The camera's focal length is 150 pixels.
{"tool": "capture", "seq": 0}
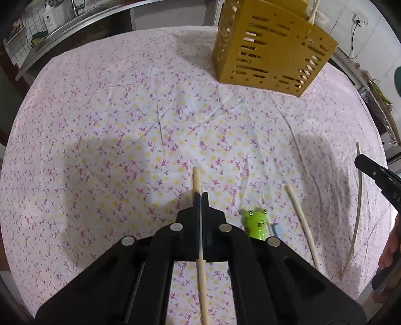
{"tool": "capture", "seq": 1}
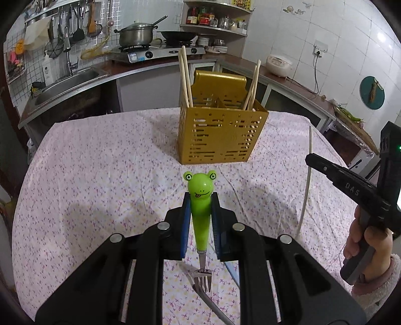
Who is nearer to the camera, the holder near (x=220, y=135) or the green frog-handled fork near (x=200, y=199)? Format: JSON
{"result": "green frog-handled fork"}
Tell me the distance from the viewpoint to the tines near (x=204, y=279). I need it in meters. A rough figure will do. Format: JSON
{"result_m": 0.17}
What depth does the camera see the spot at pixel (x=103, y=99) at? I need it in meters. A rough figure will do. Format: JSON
{"result_m": 0.85}
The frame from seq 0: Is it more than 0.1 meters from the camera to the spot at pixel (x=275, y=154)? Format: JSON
{"result": true}
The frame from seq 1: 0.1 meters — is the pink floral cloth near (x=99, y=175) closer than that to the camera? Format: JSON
{"result": false}
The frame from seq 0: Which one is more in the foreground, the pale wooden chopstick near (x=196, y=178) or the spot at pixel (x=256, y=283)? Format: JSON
{"result": "spot at pixel (x=256, y=283)"}
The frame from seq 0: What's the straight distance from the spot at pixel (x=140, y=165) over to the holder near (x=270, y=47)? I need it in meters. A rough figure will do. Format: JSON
{"result_m": 0.20}
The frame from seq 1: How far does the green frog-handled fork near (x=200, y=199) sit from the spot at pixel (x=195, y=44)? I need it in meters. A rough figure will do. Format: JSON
{"result_m": 1.82}
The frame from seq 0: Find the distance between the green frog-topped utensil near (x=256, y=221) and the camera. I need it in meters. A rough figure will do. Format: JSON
{"result_m": 0.12}
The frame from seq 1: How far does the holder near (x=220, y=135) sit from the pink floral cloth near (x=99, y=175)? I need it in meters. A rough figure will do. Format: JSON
{"result_m": 0.24}
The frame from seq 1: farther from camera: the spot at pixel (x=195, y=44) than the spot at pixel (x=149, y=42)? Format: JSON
{"result": true}
